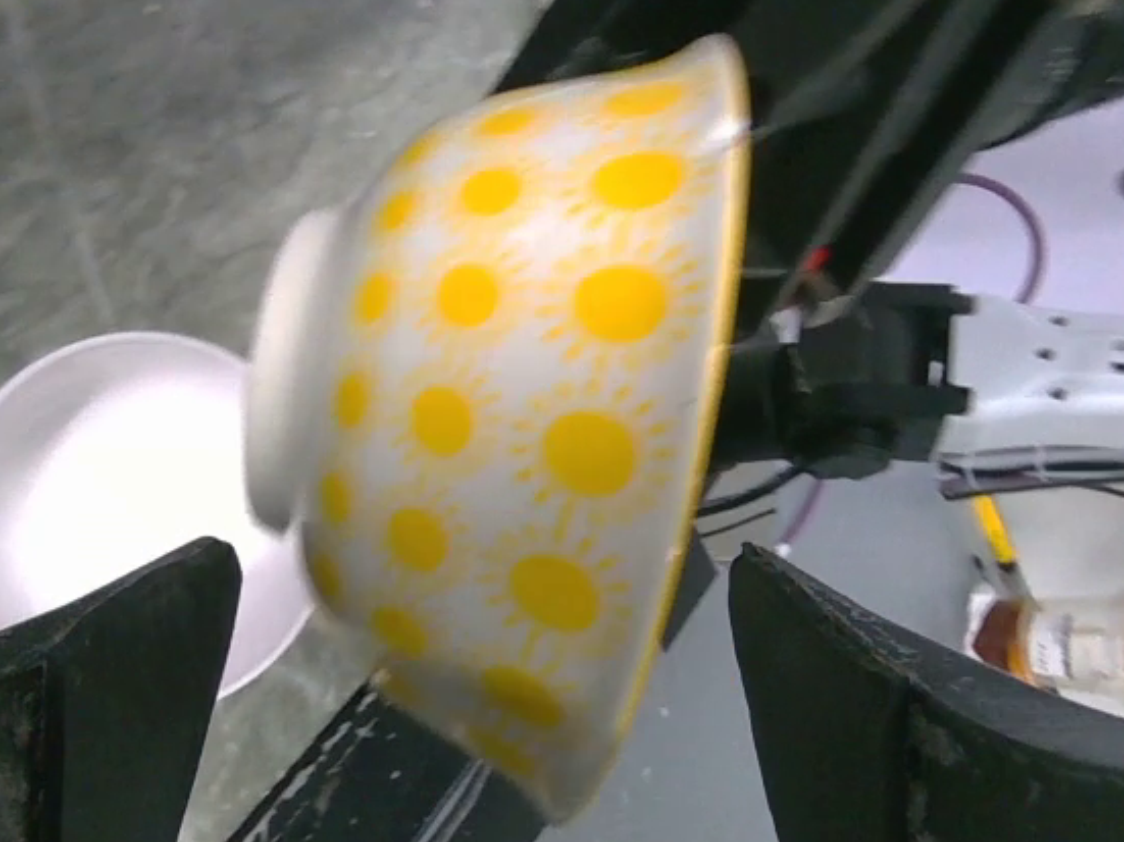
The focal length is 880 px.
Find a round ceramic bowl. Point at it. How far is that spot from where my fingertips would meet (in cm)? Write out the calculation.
Where the fingertips would meet: pixel (479, 557), depth ≈ 14.9 cm
Round ceramic bowl: pixel (496, 317), depth ≈ 9.7 cm
Ahead = object depth - fingertip depth = 9.7 - 14.9 = -5.2 cm
Right of the fingertips ≈ 0.4 cm
Down from the fingertips ≈ -3.2 cm
Straight-line distance = √(ahead² + right² + down²) = √((-5.2)² + 0.4² + (-3.2)²) = 6.1 cm
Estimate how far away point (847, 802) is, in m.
0.093
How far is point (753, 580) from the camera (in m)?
0.129
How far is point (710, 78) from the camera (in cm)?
10.0
